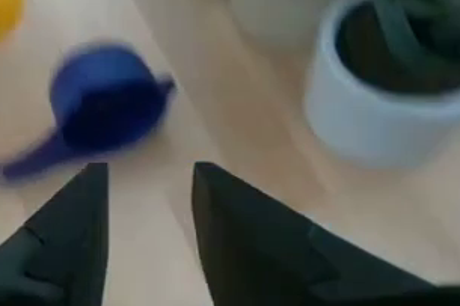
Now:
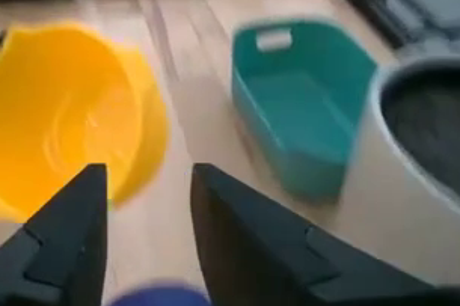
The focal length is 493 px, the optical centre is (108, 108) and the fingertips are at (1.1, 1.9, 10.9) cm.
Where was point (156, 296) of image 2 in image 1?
[91, 56]
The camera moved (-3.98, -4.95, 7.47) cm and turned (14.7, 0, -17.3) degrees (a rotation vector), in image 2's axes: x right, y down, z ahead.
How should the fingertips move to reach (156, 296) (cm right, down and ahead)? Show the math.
Match in image 1: (91, 56)
Lens distortion: small
Corrected for the turn = (91, 56) rotated by (-14.7, 0, 17.3) degrees = (88, 179)
Shift in y = 179 - 296 = -117 px
Pixels from centre = 179 - 108 = 71 px
Depth = (focal length × move down - pixels from centre × move ahead) / shift = (493 × (-4.95) - 71 × 7.47) / (-117) = (-2440.35 - 530.37) / (-117) = -2970.72 / (-117) = 25.4 cm
Right of the camera = (x - centre x) × depth / focal length = (156 - 108) × 25.4 / 493 = 2.5 cm
Down from the camera = (y - centre y) × depth / focal length = (296 - 108) × 25.4 / 493 = 9.7 cm
Offset = (right, down, depth) - fingertips = (2.5, 9.7, 25.4) - (1.1, 1.9, 10.9) = (1.4, 7.8, 14.5) cm
Would the fingertips close on that exact spot? no
